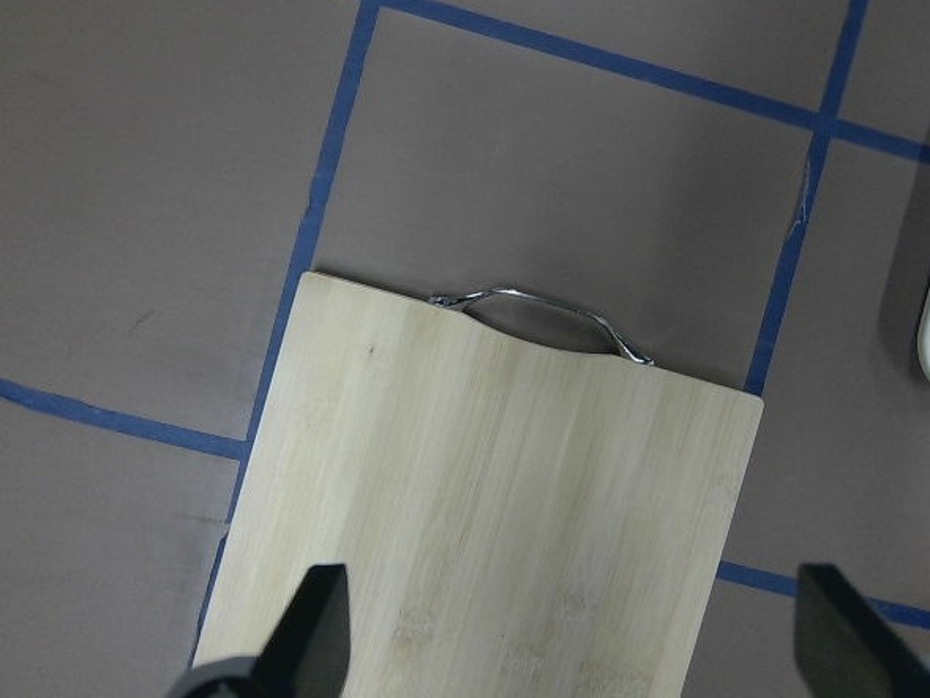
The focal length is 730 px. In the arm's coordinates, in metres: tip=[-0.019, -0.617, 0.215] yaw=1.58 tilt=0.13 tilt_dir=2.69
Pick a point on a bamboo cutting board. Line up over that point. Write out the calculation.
Bamboo cutting board: at (521, 499)
Spot straight below the gripper: (513, 439)
Gap right in the image ≈ 0.004 m
Gap up in the image ≈ -0.031 m
Image right, in the arm's axes = (cos(yaw), sin(yaw)) = (cos(1.58), sin(1.58)) = (-0.009, 1.000)
Image up, in the arm's axes = (-sin(yaw), cos(yaw)) = (-1.000, -0.009)
Move = gap right · image right + gap up · image up = 0.004 · (-0.009, 1.000) + (-0.031) · (-1.000, -0.009) = (0.031, 0.004) m
New position = tip + move = (-0.019, -0.617) + (0.031, 0.004) = (0.012, -0.613) m
Length of the move = √(0.031² + 0.004²) = 0.031 m
Lined up before the move (within 0.02 m)? 0.031 ≥ 0.02, so no
